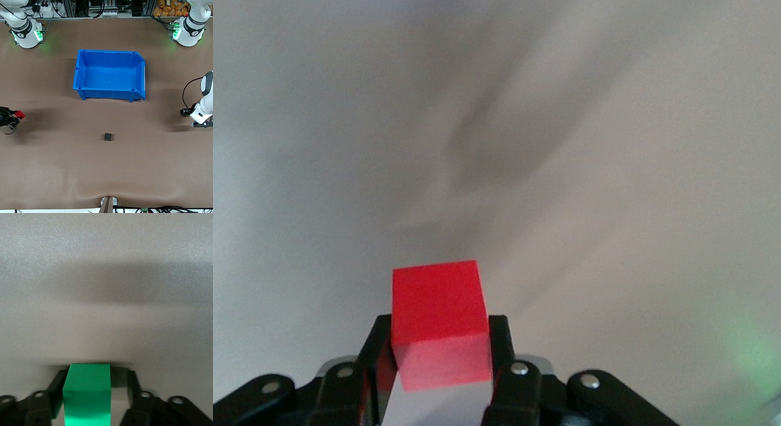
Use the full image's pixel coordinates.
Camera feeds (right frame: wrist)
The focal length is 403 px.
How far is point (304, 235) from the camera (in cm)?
22.7
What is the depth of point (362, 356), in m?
0.127
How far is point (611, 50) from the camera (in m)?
0.187
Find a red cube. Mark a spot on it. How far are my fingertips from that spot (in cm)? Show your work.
Where the fingertips would meet: pixel (441, 335), depth ≈ 16.4 cm
Red cube: pixel (437, 320), depth ≈ 14.7 cm
Forward = object depth - fingertip depth = 14.7 - 16.4 = -1.7 cm
Right of the fingertips ≈ -0.1 cm
Down from the fingertips ≈ -1.1 cm
Total distance = √(forward² + right² + down²) = √((-1.7)² + (-0.1)² + (-1.1)²) = 2.0 cm
